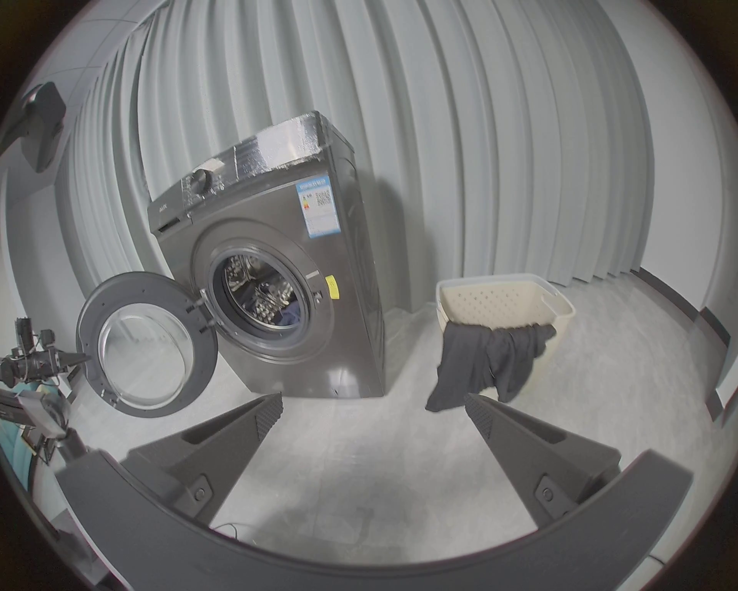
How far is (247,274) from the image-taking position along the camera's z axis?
0.802m

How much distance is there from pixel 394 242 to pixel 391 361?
0.552 metres

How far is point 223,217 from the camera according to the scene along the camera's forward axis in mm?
375

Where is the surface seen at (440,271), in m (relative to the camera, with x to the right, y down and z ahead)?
(0.376, -0.122, 1.018)

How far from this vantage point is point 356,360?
0.571 m

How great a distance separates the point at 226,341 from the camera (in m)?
0.594

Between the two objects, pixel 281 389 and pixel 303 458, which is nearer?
pixel 303 458

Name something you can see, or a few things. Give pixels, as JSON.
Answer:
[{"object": "plain light wall", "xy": [680, 116]}, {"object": "dark skirting strip", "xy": [677, 298]}]

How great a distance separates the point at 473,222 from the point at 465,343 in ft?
2.355

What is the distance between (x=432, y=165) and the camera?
77.1 centimetres

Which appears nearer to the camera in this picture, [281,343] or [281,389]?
[281,343]

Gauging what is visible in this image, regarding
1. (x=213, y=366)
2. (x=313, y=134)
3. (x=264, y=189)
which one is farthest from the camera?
(x=213, y=366)

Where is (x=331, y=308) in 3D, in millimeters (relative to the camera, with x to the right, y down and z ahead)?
(-91, 34, 483)

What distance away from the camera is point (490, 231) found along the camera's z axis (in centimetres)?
84.4

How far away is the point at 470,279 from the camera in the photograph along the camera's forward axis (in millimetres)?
638

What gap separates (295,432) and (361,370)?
36.1cm

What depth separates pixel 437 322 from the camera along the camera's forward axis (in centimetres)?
100.5

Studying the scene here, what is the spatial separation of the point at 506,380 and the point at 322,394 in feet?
1.988
